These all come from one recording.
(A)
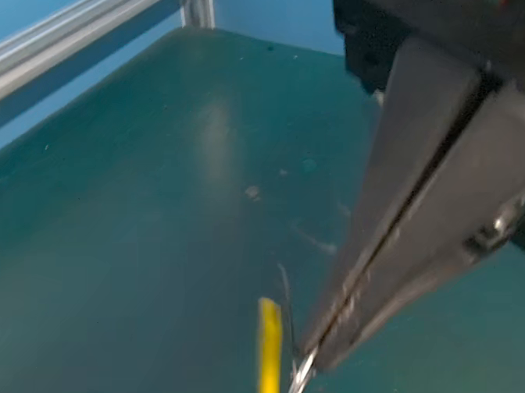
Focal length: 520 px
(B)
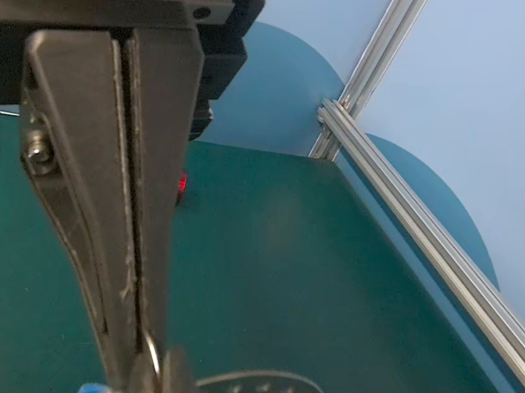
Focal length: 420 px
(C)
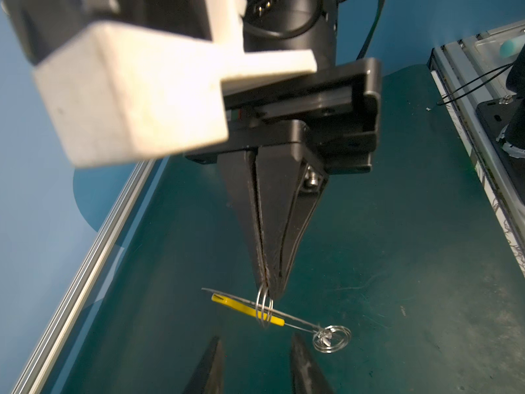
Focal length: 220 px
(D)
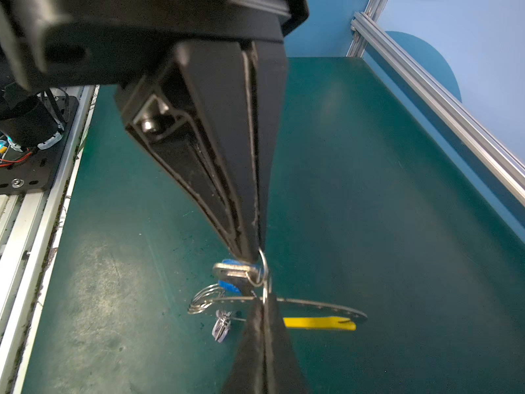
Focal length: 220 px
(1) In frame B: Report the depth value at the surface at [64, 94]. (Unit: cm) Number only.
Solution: 9.3
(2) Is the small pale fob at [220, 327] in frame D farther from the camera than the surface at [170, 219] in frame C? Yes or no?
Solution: No
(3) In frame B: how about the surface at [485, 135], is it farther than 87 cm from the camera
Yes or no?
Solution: No
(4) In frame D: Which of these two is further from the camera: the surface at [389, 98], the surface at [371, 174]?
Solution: surface at [389, 98]
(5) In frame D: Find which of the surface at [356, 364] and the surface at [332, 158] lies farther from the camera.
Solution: surface at [332, 158]
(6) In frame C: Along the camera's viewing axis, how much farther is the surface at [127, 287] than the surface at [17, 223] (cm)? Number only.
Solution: 8.8
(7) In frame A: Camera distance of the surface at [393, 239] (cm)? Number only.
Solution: 12.8
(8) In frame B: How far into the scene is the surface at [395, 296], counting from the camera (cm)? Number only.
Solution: 67.3
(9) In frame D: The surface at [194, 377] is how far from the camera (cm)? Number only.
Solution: 24.2
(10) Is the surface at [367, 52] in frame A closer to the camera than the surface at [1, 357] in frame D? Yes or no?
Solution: Yes
